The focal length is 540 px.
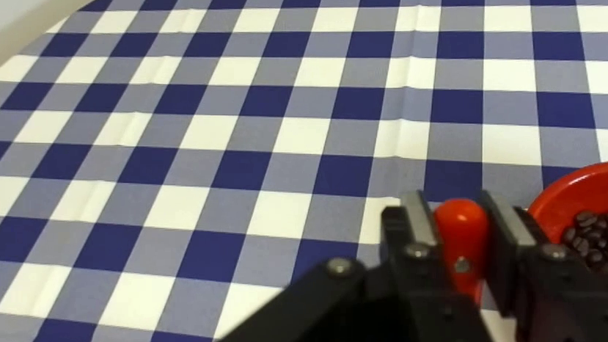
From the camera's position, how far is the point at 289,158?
470mm

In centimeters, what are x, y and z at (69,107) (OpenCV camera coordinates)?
(-23.9, -6.5, 57.5)

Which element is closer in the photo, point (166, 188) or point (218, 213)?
point (218, 213)

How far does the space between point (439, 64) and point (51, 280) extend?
0.381m

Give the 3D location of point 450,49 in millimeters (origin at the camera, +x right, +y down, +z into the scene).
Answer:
(145, -120, 518)

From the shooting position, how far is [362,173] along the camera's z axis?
1.452 ft

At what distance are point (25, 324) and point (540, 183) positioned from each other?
40.1 centimetres

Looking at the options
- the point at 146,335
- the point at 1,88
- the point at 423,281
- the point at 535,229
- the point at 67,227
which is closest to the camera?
the point at 423,281

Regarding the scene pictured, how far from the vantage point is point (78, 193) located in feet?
1.620

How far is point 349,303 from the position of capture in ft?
0.359

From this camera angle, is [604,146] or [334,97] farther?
[334,97]

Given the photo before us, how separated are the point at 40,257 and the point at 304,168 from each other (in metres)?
0.224

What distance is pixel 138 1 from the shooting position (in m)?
0.685

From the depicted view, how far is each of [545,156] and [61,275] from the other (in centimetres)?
39.3

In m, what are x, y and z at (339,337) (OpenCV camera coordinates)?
(0.008, 0.035, 0.113)

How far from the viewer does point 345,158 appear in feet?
1.498

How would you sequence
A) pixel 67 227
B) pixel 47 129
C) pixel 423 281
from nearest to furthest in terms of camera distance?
pixel 423 281 → pixel 67 227 → pixel 47 129

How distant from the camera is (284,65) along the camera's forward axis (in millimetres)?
551

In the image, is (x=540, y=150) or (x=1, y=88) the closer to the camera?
(x=540, y=150)

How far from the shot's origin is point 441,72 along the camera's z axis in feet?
1.638

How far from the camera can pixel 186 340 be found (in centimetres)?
38.2

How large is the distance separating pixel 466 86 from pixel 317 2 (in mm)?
218

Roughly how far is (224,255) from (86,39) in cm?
37.1
